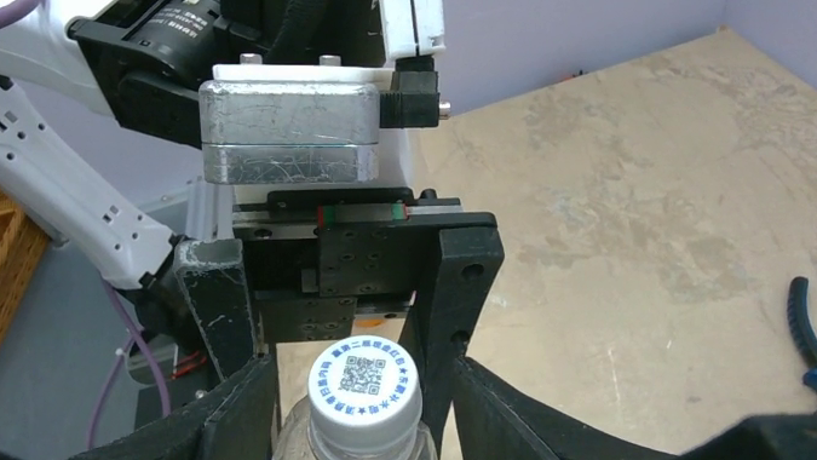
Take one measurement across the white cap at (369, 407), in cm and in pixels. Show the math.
Actual size ≈ 2.8 cm
Edge pixels: (311, 407), (421, 407)
Size in pixels = 421 - 311 = 110 px
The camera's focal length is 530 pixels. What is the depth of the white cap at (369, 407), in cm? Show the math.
Distance = focal length × actual size / size in pixels = 530 × 2.8 / 110 = 13.5 cm
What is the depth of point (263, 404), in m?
0.111
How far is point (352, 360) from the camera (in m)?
0.141
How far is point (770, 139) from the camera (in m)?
0.601
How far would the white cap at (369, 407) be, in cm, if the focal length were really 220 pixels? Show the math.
Distance = focal length × actual size / size in pixels = 220 × 2.8 / 110 = 5.6 cm
